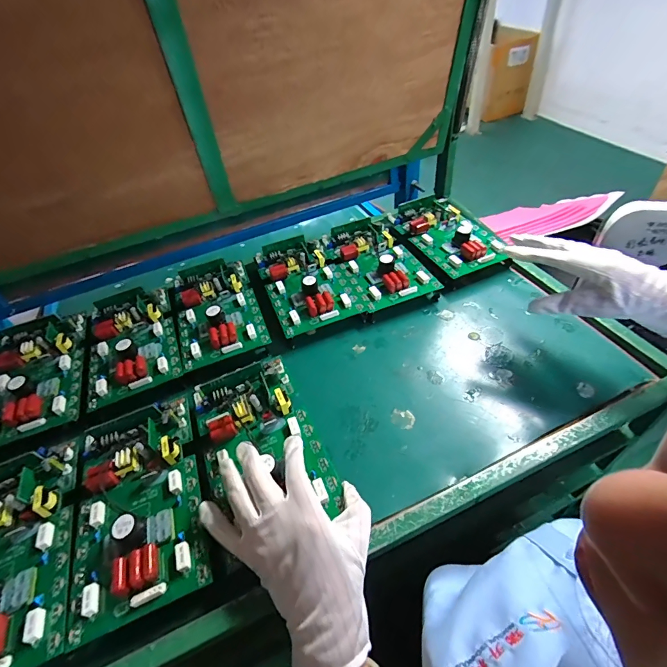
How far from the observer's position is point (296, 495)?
33.9 centimetres

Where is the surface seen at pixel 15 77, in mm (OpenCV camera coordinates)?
(-349, -280, 414)

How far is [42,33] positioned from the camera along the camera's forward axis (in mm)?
398

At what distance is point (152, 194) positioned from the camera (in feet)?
1.875

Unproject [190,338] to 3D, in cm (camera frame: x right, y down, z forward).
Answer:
(-20.9, 0.8, 55.2)

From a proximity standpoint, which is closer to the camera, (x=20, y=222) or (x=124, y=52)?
(x=124, y=52)

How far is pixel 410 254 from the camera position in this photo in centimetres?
63.4

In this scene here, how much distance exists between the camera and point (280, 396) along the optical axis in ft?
1.449

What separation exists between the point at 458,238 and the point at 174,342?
1.560 feet

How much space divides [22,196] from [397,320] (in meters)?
0.528

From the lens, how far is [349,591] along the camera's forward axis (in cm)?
30.6

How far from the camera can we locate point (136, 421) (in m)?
0.454

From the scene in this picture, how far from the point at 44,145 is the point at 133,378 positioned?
30.4 centimetres

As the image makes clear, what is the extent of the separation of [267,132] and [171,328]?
12.77 inches

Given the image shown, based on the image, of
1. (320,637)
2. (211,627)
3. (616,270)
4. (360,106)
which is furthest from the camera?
(360,106)

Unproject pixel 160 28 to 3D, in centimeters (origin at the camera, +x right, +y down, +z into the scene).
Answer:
(-18.9, -33.2, 41.1)

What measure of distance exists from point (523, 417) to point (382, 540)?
0.737ft

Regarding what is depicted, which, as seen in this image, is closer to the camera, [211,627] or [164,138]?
[211,627]

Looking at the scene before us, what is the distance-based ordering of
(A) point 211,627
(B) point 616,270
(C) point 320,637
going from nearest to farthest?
(C) point 320,637, (A) point 211,627, (B) point 616,270

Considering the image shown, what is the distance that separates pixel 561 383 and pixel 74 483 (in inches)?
23.40

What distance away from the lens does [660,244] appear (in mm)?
604

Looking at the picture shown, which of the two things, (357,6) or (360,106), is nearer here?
(357,6)

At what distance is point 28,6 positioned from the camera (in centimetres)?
38.2
